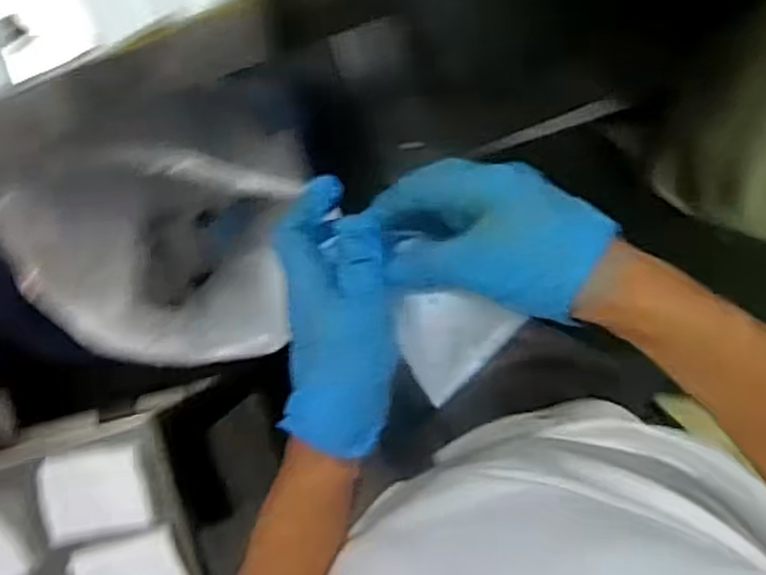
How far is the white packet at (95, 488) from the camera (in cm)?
63.0
